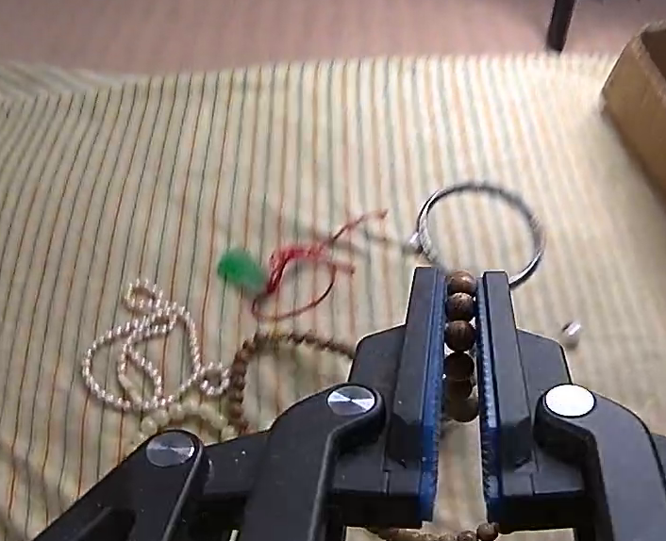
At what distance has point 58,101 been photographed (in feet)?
1.130

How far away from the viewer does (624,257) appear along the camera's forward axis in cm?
30.7

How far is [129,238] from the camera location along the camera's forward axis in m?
0.300

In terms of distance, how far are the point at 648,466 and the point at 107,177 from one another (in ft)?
1.034

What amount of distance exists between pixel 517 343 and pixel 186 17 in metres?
0.388

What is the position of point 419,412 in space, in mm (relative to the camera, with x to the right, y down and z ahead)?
(12, 21, 84)

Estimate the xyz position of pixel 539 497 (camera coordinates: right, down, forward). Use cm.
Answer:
(2.5, 3.1, 7.0)

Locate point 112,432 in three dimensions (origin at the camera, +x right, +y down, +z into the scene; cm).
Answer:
(-10.4, 7.8, 25.1)

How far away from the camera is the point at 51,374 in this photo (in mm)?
261

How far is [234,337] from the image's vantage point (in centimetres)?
27.9

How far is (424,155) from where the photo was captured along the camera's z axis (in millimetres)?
341

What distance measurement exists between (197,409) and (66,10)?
1.078 ft

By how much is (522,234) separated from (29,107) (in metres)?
0.322

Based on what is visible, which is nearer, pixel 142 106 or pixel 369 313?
pixel 369 313

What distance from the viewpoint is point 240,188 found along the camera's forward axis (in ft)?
1.058

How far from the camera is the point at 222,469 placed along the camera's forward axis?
7.9 centimetres

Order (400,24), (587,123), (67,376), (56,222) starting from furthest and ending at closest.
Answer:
1. (400,24)
2. (587,123)
3. (56,222)
4. (67,376)

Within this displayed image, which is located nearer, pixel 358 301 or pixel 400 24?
pixel 358 301

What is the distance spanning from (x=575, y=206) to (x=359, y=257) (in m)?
0.135

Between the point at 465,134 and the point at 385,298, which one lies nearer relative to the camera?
the point at 385,298

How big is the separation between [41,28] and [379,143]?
11.03 inches

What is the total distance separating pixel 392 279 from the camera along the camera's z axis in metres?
0.299

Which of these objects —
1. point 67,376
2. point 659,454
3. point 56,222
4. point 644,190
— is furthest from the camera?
point 644,190
